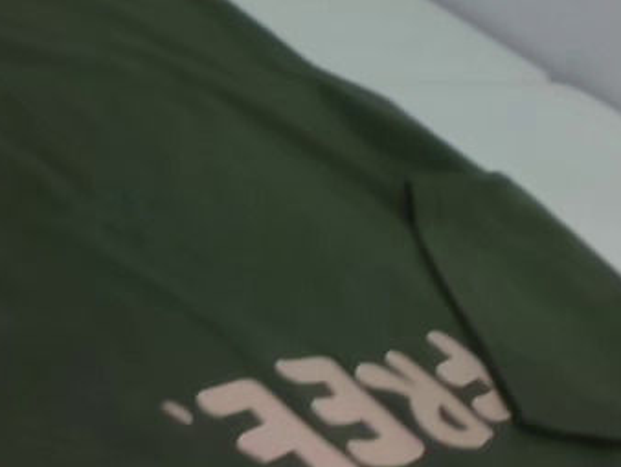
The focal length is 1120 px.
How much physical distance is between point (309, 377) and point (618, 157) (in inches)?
19.64

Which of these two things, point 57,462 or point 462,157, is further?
point 462,157

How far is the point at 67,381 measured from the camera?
1.132 ft

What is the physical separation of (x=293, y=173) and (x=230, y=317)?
0.150 m

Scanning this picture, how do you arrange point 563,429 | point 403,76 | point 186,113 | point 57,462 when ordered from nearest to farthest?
point 57,462, point 563,429, point 186,113, point 403,76

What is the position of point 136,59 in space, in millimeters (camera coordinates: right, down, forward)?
(-95, -95, 603)

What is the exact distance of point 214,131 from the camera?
559 millimetres

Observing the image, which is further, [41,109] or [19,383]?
[41,109]

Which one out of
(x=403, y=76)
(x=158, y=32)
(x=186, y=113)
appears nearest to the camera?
(x=186, y=113)

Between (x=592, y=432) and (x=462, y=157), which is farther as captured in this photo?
(x=462, y=157)

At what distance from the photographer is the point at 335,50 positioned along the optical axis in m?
0.784

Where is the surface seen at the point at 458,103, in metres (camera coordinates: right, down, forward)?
(0.103, -0.091, 0.794)

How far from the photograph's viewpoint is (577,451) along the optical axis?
1.462ft

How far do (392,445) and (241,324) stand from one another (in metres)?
0.069

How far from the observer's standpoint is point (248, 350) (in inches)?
15.93

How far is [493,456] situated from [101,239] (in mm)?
164

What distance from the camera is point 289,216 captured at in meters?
0.512

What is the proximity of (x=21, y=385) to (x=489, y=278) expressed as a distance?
0.265 metres

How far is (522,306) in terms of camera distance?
526 mm

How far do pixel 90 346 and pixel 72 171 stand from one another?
0.386 ft

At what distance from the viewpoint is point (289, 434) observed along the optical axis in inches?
14.63

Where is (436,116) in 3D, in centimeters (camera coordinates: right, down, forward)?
(8.3, -7.7, 74.8)

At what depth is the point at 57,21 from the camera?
603mm
